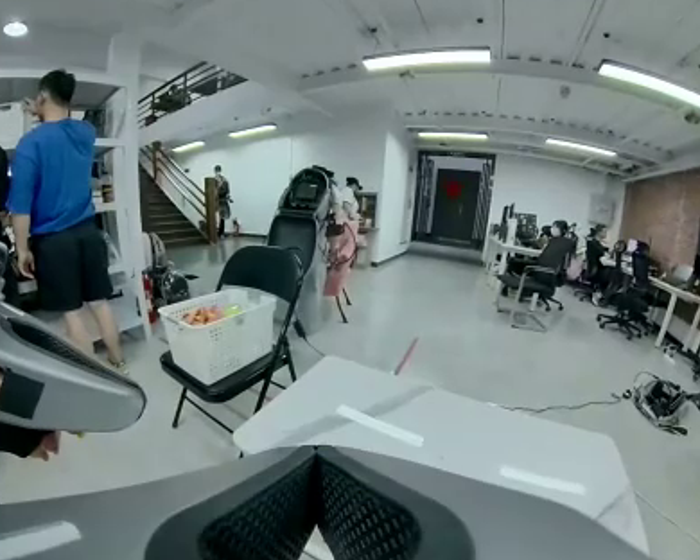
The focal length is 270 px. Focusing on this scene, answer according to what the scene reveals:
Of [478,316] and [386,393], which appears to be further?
[478,316]

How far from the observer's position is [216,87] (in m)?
4.236

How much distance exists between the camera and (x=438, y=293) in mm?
3487

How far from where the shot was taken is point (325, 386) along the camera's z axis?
766 millimetres

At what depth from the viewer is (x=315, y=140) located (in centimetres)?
475.1

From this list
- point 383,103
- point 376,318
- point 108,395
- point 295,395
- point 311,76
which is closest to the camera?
point 108,395

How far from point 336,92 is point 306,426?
184.05 inches

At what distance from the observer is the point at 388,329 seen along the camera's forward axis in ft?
7.434

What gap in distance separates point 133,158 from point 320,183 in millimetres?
1581

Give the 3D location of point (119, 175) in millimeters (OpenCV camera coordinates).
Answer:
(-1734, -871, 1625)

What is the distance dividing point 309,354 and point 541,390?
61.65 inches

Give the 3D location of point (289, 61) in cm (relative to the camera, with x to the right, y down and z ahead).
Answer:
(-68.6, -281.4, 299.3)

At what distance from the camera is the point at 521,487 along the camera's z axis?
0.451 meters

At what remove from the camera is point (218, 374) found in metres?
0.748

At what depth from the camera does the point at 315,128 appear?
15.436ft

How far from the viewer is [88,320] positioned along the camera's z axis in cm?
128.4

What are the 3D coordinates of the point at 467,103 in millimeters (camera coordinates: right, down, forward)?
(1908, -2838, 3928)

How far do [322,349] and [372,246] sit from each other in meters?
3.109

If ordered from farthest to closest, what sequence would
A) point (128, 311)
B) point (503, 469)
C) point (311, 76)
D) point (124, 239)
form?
point (311, 76) → point (124, 239) → point (128, 311) → point (503, 469)

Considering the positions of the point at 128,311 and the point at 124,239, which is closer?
the point at 128,311

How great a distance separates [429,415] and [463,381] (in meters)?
1.069

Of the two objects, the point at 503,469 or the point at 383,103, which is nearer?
the point at 503,469

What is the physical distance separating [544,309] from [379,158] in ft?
10.958
